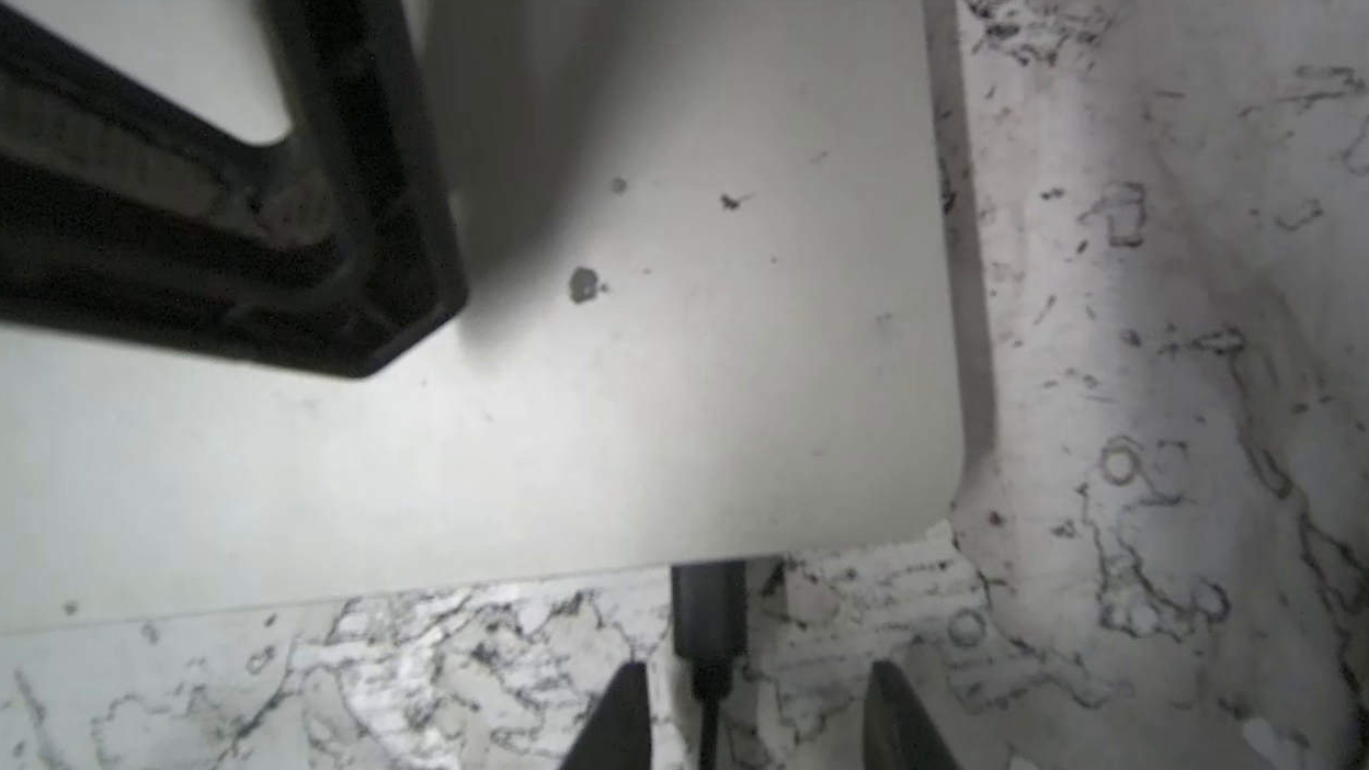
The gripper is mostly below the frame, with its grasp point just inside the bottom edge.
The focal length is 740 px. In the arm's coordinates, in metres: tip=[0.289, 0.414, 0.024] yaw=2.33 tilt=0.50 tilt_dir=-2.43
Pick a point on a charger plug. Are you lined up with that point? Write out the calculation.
Charger plug: pixel (709, 612)
Going straight down, the gripper lands at: (764, 668)
Offset right in the picture ≈ -0.008 m
Offset up in the picture ≈ 0.012 m
Picture right, in the arm's axes = (cos(yaw), sin(yaw)) = (cos(2.33), sin(2.33)) = (-0.688, 0.725)
Picture up, in the arm's axes = (-sin(yaw), cos(yaw)) = (-0.725, -0.688)
Move = offset right * picture right + offset up * picture up = -0.008 * (-0.688, 0.725) + 0.012 * (-0.725, -0.688) = (-0.003, -0.014) m
Target = tip + move = (0.289, 0.414) + (-0.003, -0.014) = (0.286, 0.400) m
Distance to move = sqrt((-0.003)^2 + (-0.014)^2) = 0.014 m
Lined up (within 0.02 m)? 0.014 < 0.02, so yes
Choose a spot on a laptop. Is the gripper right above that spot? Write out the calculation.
Laptop: pixel (647, 362)
Going straight down, the gripper lands at: (764, 668)
Offset right in the picture ≈ -0.016 m
Offset up in the picture ≈ 0.043 m
Picture right, in the arm's axes = (cos(yaw), sin(yaw)) = (cos(2.33), sin(2.33)) = (-0.688, 0.725)
Picture up, in the arm's axes = (-sin(yaw), cos(yaw)) = (-0.725, -0.688)
Move = offset right * picture right + offset up * picture up = -0.016 * (-0.688, 0.725) + 0.043 * (-0.725, -0.688) = (-0.020, -0.041) m
Target = tip + move = (0.289, 0.414) + (-0.020, -0.041) = (0.269, 0.373) m
Distance to move = sqrt((-0.020)^2 + (-0.041)^2) = 0.046 m
Lined up (within 0.02 m)? 0.046 >= 0.02, so no
